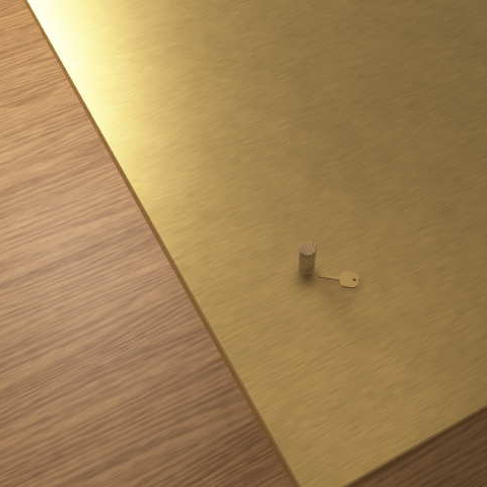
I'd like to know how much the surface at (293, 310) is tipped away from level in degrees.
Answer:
0
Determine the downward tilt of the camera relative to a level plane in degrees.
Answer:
55
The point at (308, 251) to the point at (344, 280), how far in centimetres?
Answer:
6
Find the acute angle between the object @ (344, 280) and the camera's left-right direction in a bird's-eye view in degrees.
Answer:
12
